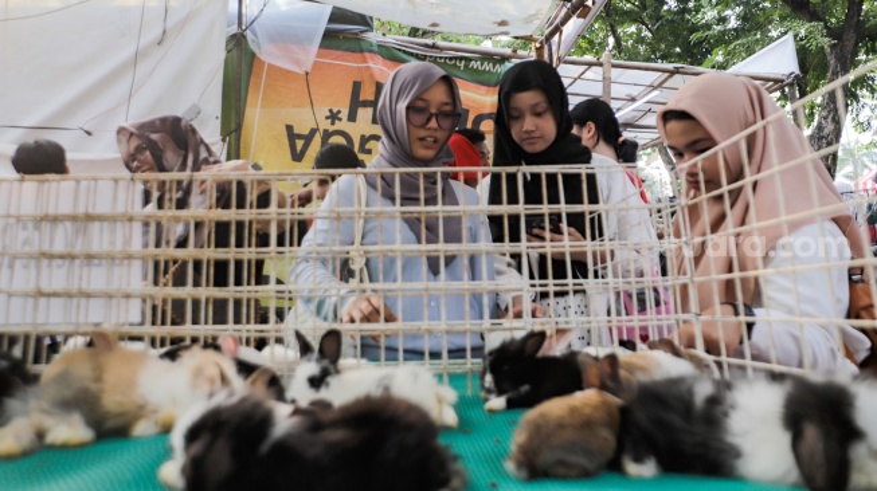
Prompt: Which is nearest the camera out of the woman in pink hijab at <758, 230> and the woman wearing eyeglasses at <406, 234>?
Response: the woman in pink hijab

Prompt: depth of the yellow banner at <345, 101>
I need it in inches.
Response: 162.0 in

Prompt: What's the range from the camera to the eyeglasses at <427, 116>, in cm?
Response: 209.9 cm

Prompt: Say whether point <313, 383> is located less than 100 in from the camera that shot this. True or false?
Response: true

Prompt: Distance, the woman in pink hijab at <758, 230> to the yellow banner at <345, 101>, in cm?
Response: 300.9 cm

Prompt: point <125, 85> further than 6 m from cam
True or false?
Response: false

